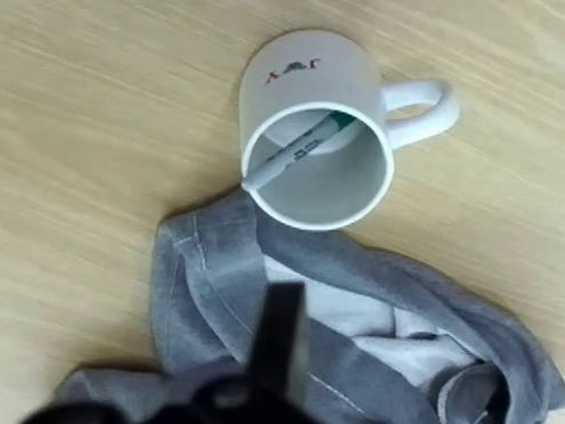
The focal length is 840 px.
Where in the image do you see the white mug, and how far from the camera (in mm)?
[325,88], 487 mm

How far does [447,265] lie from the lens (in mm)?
660

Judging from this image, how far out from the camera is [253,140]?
48.6 cm

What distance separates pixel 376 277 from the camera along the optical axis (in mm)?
635

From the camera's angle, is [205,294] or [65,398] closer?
[205,294]

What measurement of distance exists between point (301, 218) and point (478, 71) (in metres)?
0.170

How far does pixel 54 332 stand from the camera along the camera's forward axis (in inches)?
27.52

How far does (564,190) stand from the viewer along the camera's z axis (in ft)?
2.042

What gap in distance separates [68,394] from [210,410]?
0.627 metres

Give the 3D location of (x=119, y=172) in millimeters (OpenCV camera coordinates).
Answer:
(-116, -28, 618)

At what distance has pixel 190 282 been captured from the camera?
623 millimetres

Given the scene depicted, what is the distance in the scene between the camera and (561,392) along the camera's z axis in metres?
0.691

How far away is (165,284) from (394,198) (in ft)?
0.606

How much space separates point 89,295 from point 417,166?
0.278 metres

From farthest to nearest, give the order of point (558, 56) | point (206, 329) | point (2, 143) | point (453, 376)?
point (453, 376) → point (206, 329) → point (2, 143) → point (558, 56)

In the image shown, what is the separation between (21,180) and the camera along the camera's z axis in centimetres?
62.3

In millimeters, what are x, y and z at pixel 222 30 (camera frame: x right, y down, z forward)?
(-38, -120, 559)

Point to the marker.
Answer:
(300,152)

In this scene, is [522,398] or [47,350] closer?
[522,398]
